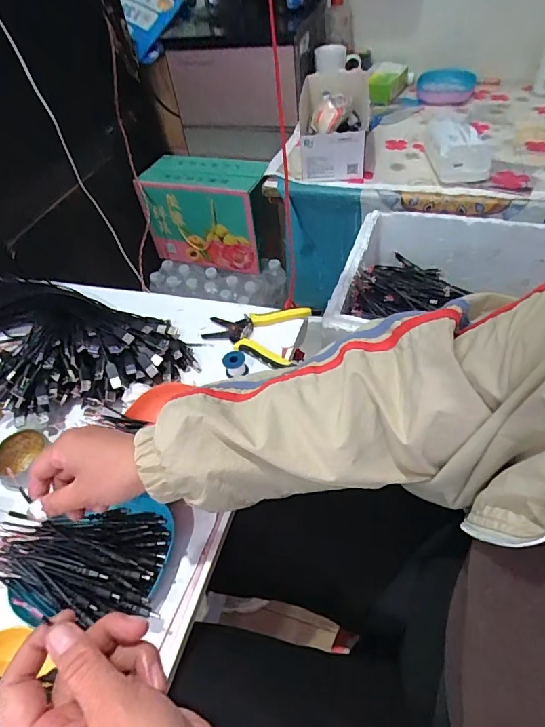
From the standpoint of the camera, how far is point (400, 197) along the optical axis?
0.812 meters

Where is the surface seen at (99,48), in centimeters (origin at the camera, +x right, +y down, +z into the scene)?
(-35.8, -65.4, 91.0)

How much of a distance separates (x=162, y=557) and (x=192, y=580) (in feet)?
0.120

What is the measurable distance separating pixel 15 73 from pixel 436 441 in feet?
2.930

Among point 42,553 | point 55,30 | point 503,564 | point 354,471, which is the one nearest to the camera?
point 503,564

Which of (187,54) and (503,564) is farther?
(187,54)

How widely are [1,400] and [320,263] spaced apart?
26.52 inches

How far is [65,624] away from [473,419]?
27.9 centimetres

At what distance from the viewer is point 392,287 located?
0.699 meters

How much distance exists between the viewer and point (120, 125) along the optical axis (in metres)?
1.027

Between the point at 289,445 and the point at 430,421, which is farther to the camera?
the point at 289,445

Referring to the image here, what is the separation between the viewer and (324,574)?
46.6 cm

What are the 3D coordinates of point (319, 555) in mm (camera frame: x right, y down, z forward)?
(50, 205, 468)

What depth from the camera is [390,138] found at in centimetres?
97.8

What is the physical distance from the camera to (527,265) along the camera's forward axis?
81.1 cm

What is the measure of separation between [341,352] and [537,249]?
62.3cm

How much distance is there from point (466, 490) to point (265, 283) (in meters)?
0.908

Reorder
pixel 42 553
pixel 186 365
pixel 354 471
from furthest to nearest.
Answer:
pixel 186 365 → pixel 42 553 → pixel 354 471

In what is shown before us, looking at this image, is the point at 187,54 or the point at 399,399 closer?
the point at 399,399

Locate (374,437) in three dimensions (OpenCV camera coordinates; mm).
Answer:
(79, 57, 339)

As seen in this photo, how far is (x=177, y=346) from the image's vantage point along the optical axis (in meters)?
0.607

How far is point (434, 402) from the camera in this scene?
0.994 feet

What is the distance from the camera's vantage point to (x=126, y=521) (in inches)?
17.32
